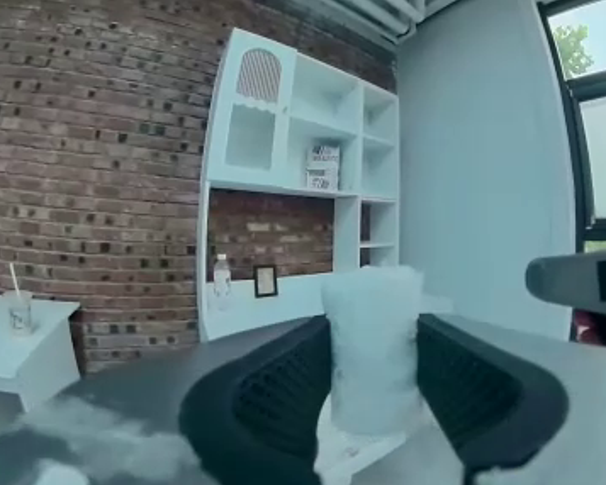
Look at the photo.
Compute the depth of the point at column 165, row 172 in camera coordinates. Use centimeters. 111.7 centimetres
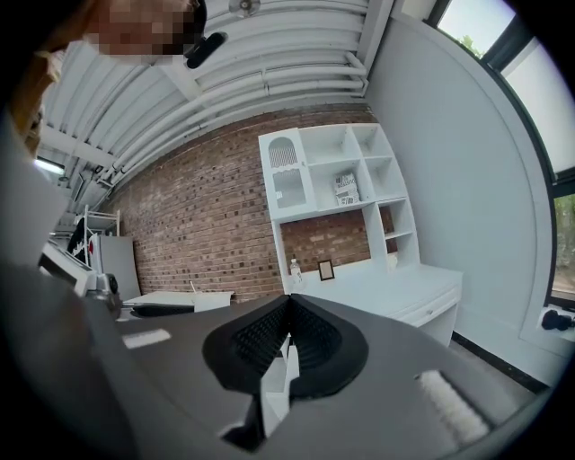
Compute the depth of the point at column 406, row 297 in camera coordinates. Use centimeters. 49.5 centimetres
